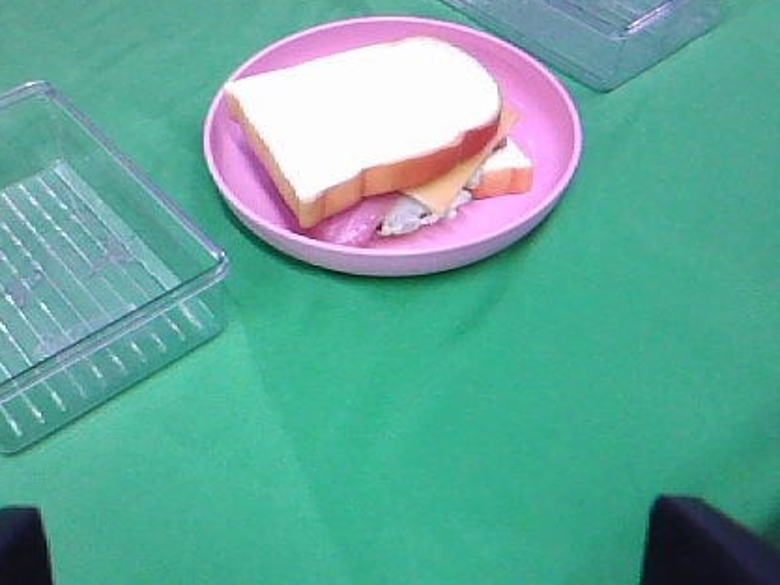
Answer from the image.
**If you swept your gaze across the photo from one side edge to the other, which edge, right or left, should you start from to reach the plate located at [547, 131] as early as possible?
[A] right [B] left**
A

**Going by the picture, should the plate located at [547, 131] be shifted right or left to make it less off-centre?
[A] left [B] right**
A

